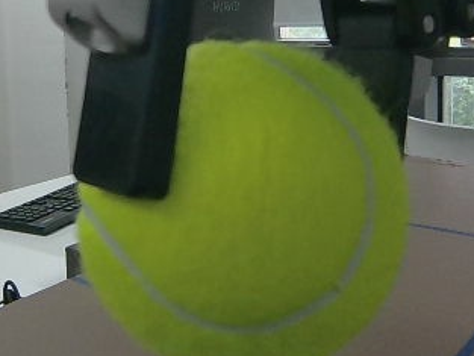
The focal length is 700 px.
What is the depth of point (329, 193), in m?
0.128
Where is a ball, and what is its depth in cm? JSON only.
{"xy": [249, 273], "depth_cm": 12.4}
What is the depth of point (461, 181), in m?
1.146
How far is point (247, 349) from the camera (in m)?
0.132
